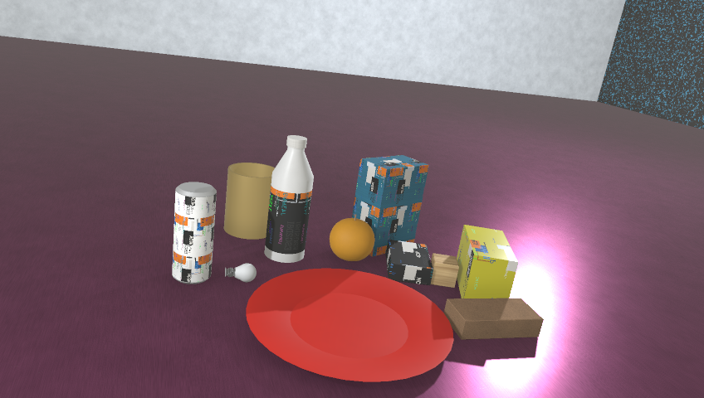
What's the distance from my viewpoint to the box located at (408, 262)? A rough figure will do. Spell it out. Answer: eighty-six centimetres
Could you estimate how far the bulb located at (242, 272) is from the camera? A rough figure will do. Spell it out. Answer: seventy-seven centimetres
Say how far the mug located at (247, 200) is from the box located at (408, 262). A rough figure will do. Spell it out. Answer: twenty-eight centimetres
